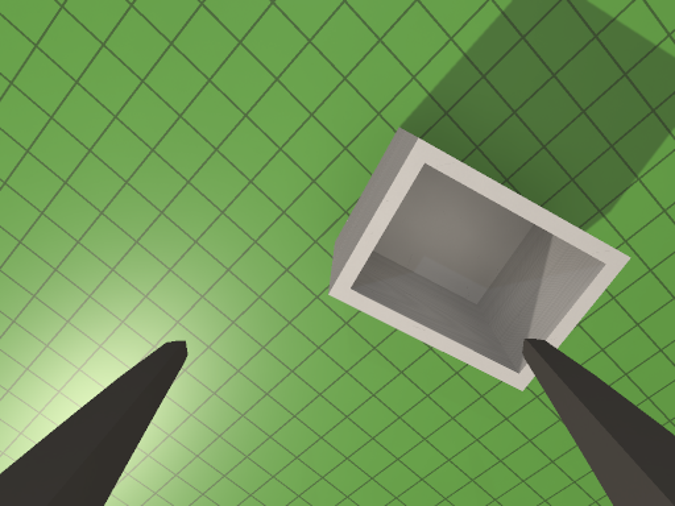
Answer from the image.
Prompt: What is the two-direction offset between the gripper axis and the point at (219, 125)?
Response: 7.5 cm to the left and 4.5 cm up in the gripper's own frame.

Prompt: How far ahead of the fingertips is the bin at (466, 261), measured along the gripper's pointing direction?
Response: 15.9 cm ahead.

Prompt: How far must the end effector move forward until its tips are level with the point at (219, 125)?
Response: 16.2 cm in the pointing direction.

Prompt: Check whether the end effector's approach axis comes within 5 cm of the bin at (466, 261). (Y/N)
Response: N

Prompt: Sideways, where's the point at (397, 385) compared to the fingertips?
Response: From here, 3.3 cm to the right.

Prompt: What's the along-axis gap between the gripper tips and the point at (397, 385)?
Response: About 16.3 cm.

